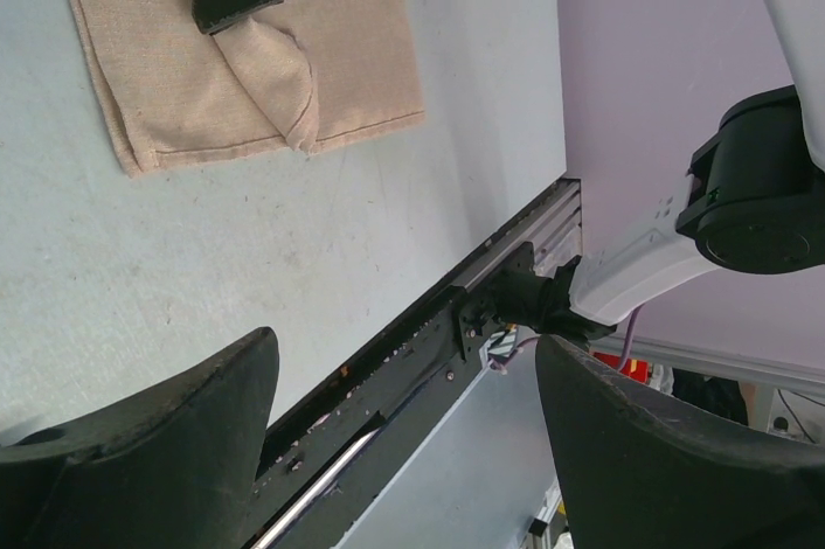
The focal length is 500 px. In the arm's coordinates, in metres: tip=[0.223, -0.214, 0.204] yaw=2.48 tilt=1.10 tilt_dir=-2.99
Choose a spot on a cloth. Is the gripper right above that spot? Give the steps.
Cloth: at (299, 81)
Where the gripper would land: (109, 278)
Offset right in the picture ≈ 0.107 m
Offset up in the picture ≈ 0.113 m
Picture right, in the arm's axes = (cos(yaw), sin(yaw)) = (cos(2.48), sin(2.48)) = (-0.789, 0.614)
Picture up, in the arm's axes = (-sin(yaw), cos(yaw)) = (-0.614, -0.789)
Move = offset right * picture right + offset up * picture up = 0.107 * (-0.789, 0.614) + 0.113 * (-0.614, -0.789) = (-0.154, -0.023) m
Goal = tip + move = (0.223, -0.214) + (-0.154, -0.023) = (0.069, -0.237) m
Distance to move = sqrt((-0.154)^2 + (-0.023)^2) = 0.156 m
Lined up (within 0.02 m)? 0.156 >= 0.02, so no
